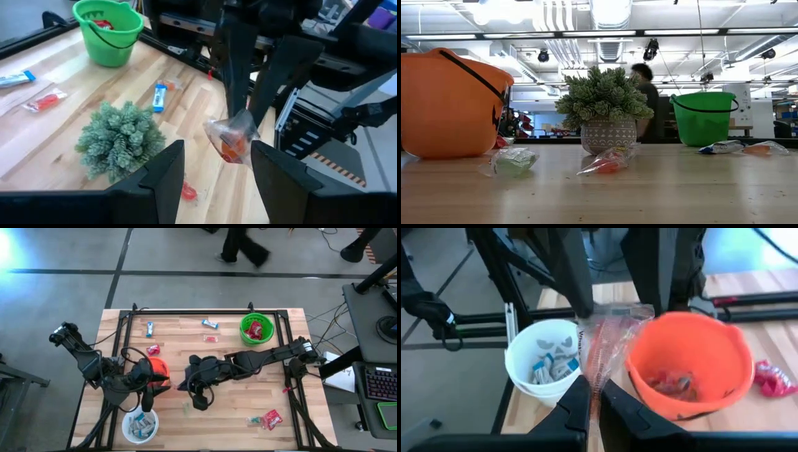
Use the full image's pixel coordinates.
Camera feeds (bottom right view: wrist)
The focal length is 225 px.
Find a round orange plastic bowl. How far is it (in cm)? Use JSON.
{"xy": [690, 362], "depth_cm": 39.6}
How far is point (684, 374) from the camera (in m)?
0.400
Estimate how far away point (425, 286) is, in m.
2.520
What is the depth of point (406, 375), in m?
1.757
